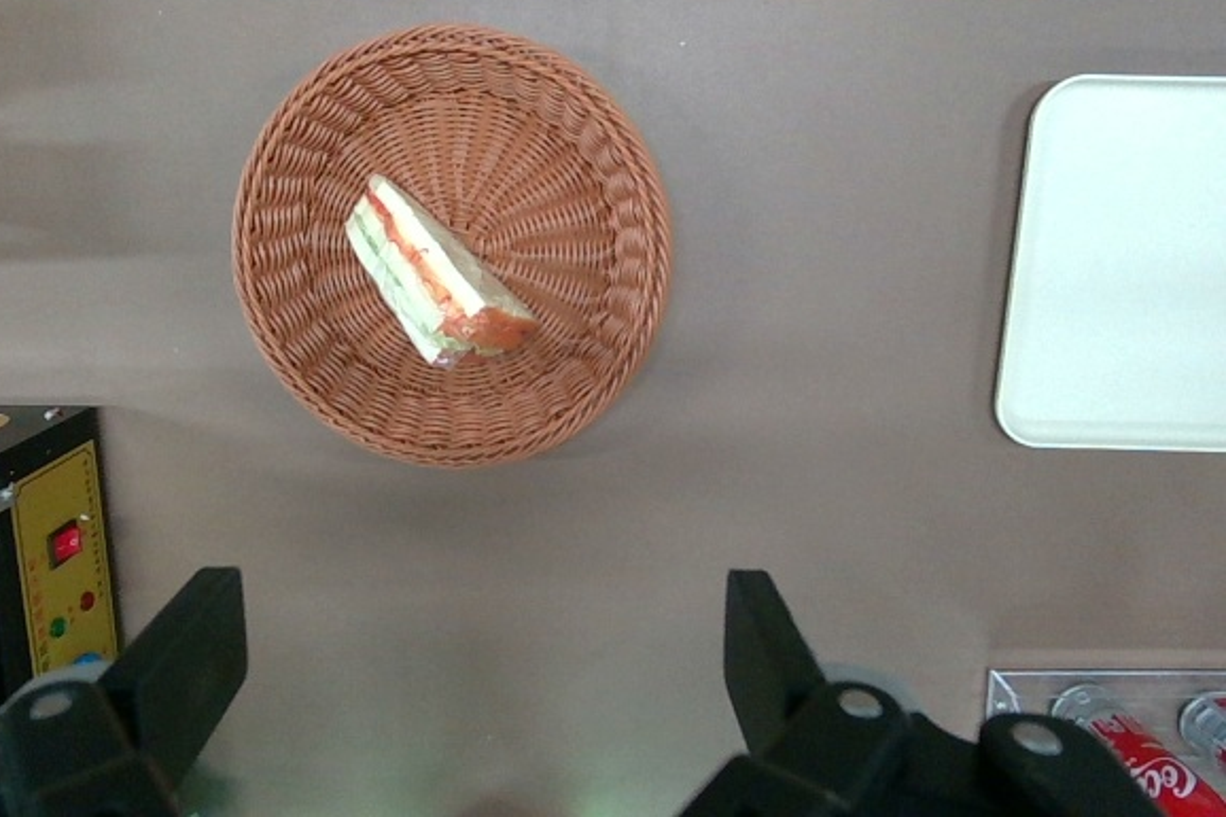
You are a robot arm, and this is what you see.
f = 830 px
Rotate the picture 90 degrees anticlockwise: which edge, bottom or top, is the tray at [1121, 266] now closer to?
top

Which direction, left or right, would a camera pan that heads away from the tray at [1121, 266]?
left

